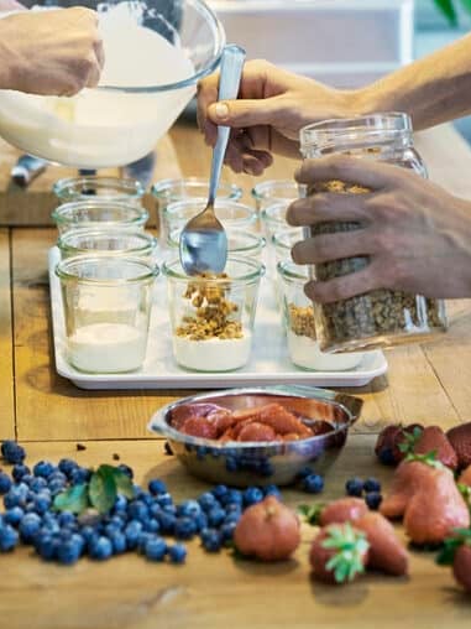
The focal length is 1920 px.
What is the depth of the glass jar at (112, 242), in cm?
168.9
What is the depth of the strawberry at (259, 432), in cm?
138.1
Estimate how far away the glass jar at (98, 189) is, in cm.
187.6
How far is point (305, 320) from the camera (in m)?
1.588
